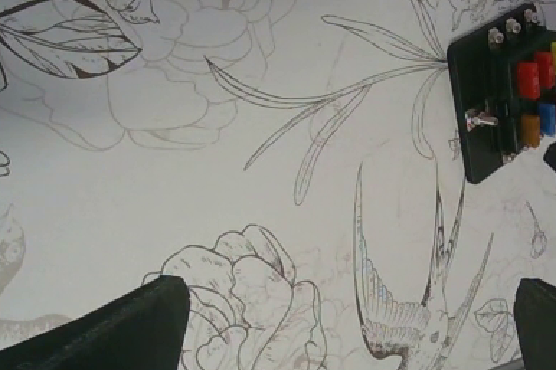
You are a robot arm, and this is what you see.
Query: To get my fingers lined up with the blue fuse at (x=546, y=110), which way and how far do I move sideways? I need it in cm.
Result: right 11.3
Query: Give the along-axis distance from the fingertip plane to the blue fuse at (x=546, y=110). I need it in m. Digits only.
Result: 0.169
